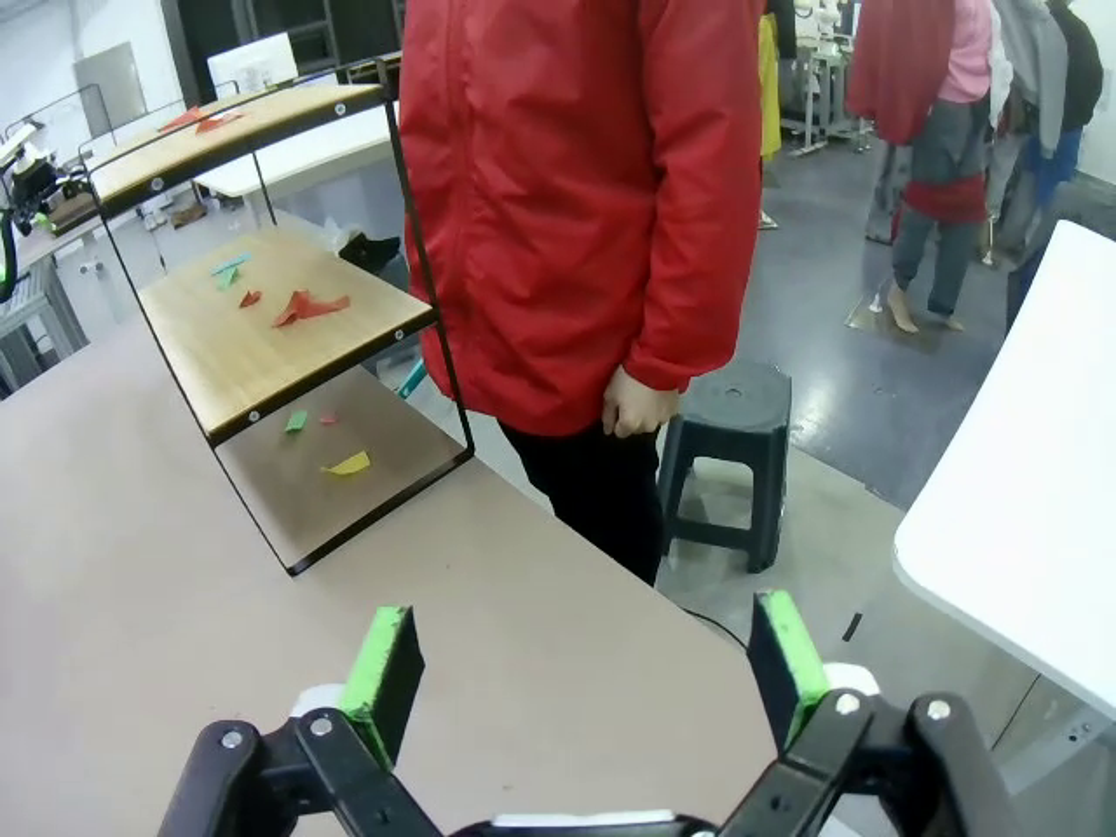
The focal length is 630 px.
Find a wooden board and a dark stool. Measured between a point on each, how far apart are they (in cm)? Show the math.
Wooden board: pixel (234, 361), depth ~ 46.6 cm
Dark stool: pixel (734, 419), depth ~ 129.3 cm
Offset in the image plane ~ 63.9 cm
Depth offset = 129.3 - 46.6 = 82.7 cm
Straight-line distance = sqrt(offset in the image plane**2 + depth offset**2) = sqrt(63.9**2 + 82.7**2) = 104.5 cm
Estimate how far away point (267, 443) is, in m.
0.645
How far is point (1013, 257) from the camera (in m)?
2.541
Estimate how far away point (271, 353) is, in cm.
46.8
